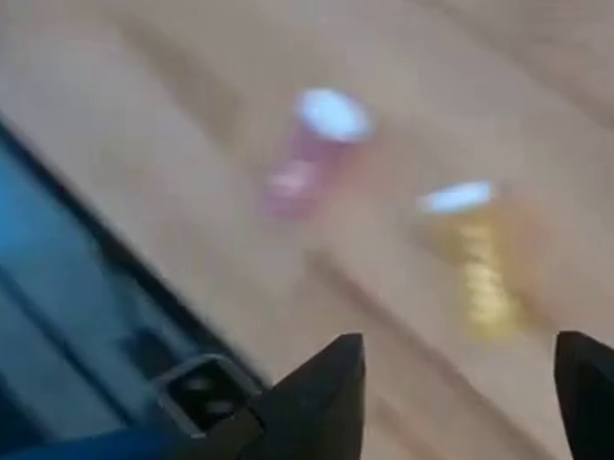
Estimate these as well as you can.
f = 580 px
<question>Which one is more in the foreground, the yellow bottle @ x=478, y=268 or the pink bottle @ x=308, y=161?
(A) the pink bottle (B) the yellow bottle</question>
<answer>(B) the yellow bottle</answer>
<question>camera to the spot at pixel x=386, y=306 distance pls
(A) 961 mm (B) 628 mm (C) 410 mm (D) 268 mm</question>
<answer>(D) 268 mm</answer>
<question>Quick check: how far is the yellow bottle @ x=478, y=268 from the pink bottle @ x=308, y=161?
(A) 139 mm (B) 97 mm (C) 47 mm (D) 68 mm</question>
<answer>(B) 97 mm</answer>
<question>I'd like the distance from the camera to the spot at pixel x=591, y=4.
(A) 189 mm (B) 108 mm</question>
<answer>(A) 189 mm</answer>
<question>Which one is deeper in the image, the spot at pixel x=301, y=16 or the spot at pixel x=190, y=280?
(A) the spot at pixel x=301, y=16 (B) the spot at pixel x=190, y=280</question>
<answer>(B) the spot at pixel x=190, y=280</answer>
